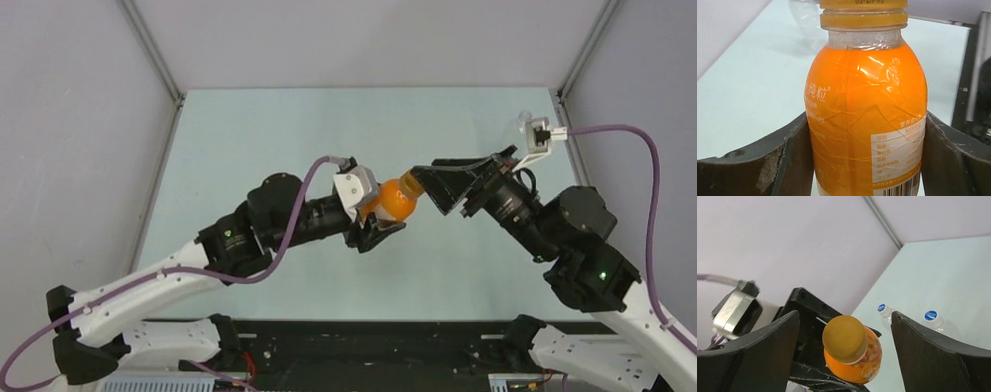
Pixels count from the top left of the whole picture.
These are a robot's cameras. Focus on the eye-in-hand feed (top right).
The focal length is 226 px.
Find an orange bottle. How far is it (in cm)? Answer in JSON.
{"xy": [858, 112], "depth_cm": 9.1}
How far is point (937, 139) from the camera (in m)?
0.10
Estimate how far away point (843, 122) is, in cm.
9.3
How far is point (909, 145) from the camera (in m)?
0.10
